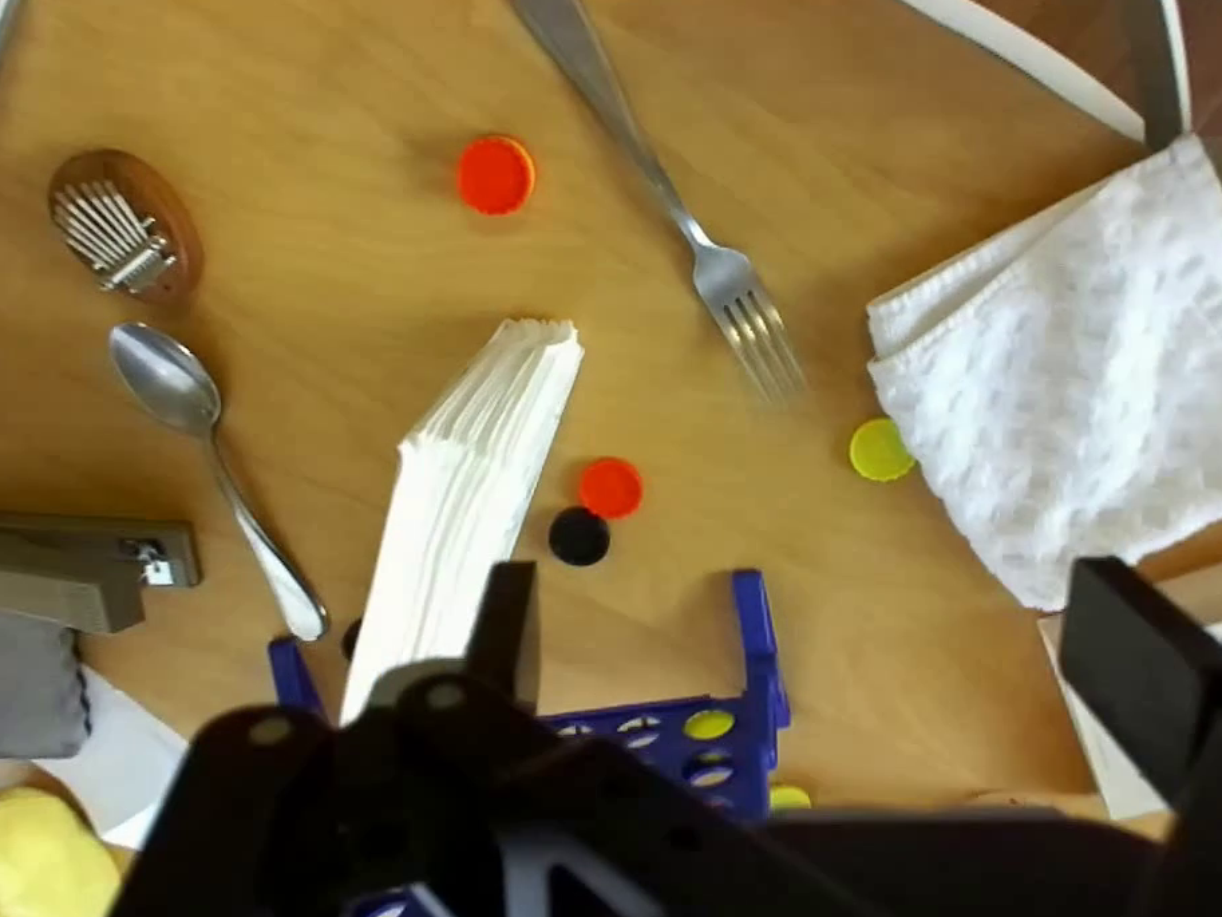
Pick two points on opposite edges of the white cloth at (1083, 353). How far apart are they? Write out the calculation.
Actual size ~ 15.5 cm
Opposite edges: (1015, 226), (1182, 537)
Apparent size = sqrt((1182 - 1015)**2 + (537 - 226)**2) = 353 px
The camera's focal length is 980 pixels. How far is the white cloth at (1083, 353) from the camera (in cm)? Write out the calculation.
Depth = focal length * actual size / apparent size = 980 * 15.5 / 353 = 43.0 cm
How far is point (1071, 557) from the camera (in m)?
0.442
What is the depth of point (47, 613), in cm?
53.0
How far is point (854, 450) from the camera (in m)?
0.471
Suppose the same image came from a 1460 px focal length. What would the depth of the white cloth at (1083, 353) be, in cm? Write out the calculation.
Depth = focal length * actual size / apparent size = 1460 * 15.5 / 353 = 64.1 cm
